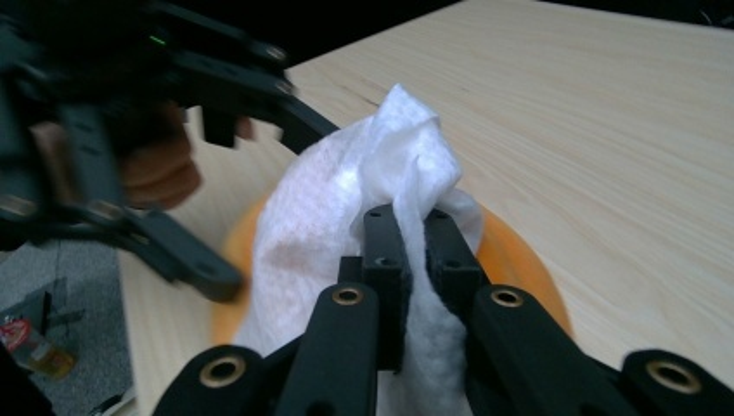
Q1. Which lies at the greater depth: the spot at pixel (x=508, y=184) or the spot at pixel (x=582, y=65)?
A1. spot at pixel (x=582, y=65)

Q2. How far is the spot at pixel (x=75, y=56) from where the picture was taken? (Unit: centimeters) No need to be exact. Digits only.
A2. 14

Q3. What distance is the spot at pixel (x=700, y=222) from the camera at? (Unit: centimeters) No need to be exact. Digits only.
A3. 22

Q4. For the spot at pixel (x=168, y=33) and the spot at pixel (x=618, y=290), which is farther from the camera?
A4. spot at pixel (x=618, y=290)

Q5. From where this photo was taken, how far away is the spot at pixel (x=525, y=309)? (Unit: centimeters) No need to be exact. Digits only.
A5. 7

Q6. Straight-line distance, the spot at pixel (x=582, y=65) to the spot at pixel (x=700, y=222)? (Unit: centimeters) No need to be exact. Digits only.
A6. 23

